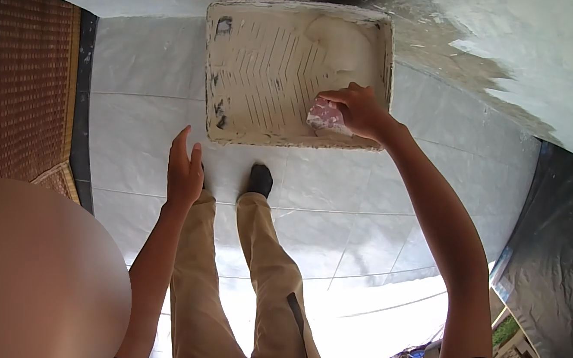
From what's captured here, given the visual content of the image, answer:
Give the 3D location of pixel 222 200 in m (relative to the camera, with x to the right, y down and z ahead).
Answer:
(-0.256, 0.086, 1.043)

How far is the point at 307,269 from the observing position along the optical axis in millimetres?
1266

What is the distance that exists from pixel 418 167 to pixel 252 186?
2.464 feet

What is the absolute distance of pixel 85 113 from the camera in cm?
81.6

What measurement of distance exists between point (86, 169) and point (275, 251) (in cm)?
83.9

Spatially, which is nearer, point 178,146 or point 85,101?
point 178,146

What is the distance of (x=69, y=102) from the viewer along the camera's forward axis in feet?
2.437

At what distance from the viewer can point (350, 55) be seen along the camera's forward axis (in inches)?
19.56

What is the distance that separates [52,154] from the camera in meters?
0.715

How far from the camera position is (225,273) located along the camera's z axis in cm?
116.7

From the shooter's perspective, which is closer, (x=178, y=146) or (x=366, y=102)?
(x=366, y=102)

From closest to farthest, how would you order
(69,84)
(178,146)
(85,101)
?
(178,146), (69,84), (85,101)

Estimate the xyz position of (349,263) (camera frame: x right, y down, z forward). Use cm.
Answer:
(34.2, 44.9, 133.6)

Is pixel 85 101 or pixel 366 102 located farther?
pixel 85 101

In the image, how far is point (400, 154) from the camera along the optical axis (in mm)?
372

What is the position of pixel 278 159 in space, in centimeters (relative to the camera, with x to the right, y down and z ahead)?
(-3.1, -7.4, 102.9)

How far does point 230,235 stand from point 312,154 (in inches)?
19.46

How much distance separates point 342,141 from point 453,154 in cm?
106.4

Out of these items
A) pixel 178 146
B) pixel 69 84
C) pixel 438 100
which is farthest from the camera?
pixel 438 100

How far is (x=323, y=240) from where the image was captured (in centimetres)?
122.7

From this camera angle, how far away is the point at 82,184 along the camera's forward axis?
36.46 inches

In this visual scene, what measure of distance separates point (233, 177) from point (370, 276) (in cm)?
99.4

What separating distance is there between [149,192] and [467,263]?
1029 millimetres
